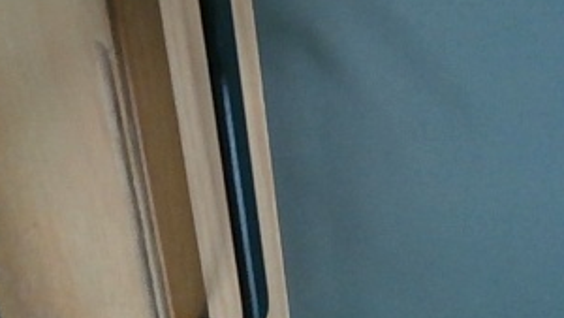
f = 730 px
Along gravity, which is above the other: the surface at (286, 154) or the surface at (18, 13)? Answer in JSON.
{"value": "surface at (18, 13)"}
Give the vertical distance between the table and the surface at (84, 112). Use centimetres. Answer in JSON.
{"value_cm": 17.4}
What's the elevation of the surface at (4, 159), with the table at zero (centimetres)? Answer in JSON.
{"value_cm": 21.4}
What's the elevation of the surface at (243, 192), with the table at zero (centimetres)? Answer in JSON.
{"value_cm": 13.6}
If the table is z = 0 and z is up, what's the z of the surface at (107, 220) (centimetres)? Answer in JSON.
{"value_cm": 17.3}
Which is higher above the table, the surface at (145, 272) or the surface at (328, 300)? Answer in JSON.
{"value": "surface at (145, 272)"}
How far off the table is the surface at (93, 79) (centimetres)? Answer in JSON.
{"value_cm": 16.5}
